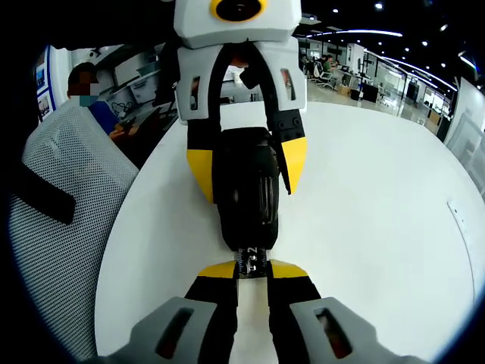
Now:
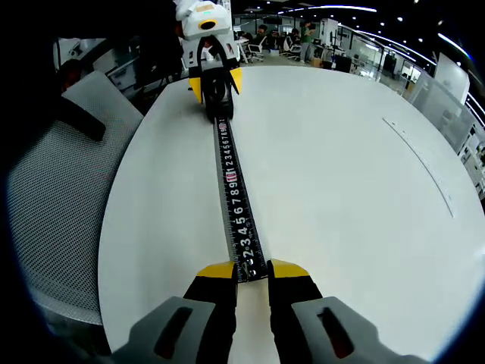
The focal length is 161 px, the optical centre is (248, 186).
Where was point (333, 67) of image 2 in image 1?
[361, 97]
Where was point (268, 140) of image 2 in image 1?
hidden
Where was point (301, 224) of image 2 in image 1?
out of view
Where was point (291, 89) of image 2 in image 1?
[355, 157]
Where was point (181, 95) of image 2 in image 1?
hidden
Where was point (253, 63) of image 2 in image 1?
hidden
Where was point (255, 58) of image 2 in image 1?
hidden
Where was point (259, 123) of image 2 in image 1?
[321, 262]
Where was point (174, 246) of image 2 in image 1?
out of view
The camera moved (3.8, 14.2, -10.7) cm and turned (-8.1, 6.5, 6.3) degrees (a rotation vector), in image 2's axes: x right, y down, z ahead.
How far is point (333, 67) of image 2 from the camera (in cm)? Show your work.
In image 1: (361, 97)
Lens distortion: too large to triangulate
Depth: about 302.8 cm
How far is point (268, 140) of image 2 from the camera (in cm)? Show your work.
In image 1: hidden, so can't triangulate
Depth: about 21.6 cm
